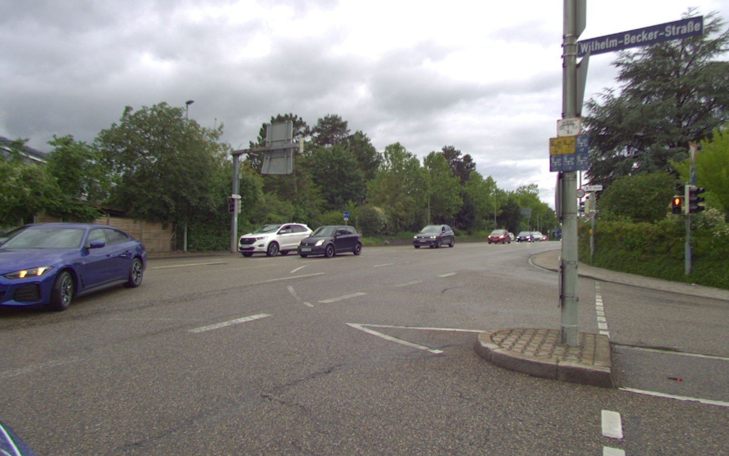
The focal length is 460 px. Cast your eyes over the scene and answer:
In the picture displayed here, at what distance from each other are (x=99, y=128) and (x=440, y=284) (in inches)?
818

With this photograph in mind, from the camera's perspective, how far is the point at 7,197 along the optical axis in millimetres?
18198

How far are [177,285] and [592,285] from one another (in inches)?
418

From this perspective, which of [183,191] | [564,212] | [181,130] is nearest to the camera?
[564,212]

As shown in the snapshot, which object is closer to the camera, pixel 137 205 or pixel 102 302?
pixel 102 302

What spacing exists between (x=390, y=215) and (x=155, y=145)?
25995 mm

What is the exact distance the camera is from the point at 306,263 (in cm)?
1693

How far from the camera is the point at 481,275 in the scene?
1363 centimetres

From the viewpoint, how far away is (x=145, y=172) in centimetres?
2528

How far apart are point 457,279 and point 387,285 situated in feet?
8.26

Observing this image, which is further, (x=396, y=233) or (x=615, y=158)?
(x=396, y=233)

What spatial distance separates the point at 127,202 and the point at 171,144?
394 cm

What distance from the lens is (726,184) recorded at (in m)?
16.8

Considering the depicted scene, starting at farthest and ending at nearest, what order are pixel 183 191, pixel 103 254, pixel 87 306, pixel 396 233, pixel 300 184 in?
pixel 300 184, pixel 396 233, pixel 183 191, pixel 103 254, pixel 87 306

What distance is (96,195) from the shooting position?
25.8m

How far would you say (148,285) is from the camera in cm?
1068

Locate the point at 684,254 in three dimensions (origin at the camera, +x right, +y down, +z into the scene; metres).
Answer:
(10.37, 0.82, 14.57)

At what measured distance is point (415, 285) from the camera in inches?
447

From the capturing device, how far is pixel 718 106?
26380mm

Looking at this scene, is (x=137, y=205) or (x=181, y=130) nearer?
(x=137, y=205)

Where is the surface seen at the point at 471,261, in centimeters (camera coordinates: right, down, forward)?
(442, 132, 1863)

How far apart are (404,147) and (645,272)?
1560 inches

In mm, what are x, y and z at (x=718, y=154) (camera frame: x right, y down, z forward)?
(13742, -2785, 17356)
